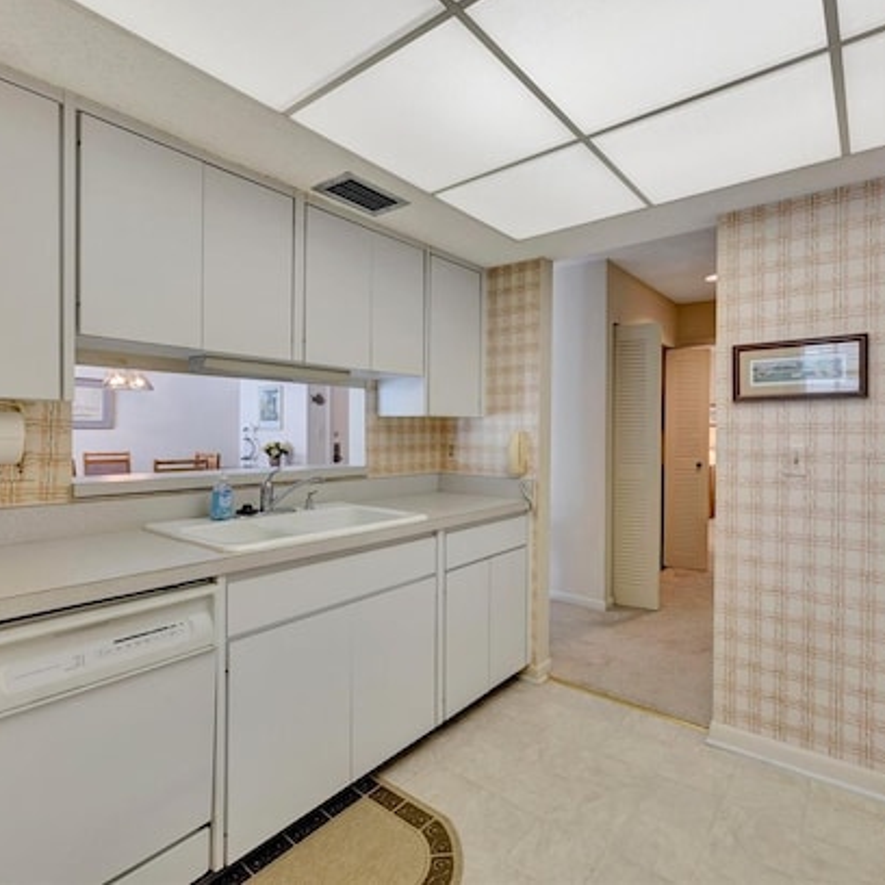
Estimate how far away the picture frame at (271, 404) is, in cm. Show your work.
Edge pixels: (273, 385), (273, 428)
Physical size ≈ 28.1 cm
Apparent size = 428 - 385 = 43 px
Focal length ≈ 540 px
Distance = focal length * physical size / apparent size = 540 * 28.1 / 43 = 352.9 cm
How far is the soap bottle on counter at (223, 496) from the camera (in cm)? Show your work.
Edge pixels: (221, 476), (221, 520)
Physical size ≈ 16.8 cm
Apparent size = 520 - 476 = 44 px
Distance = focal length * physical size / apparent size = 540 * 16.8 / 44 = 206.2 cm
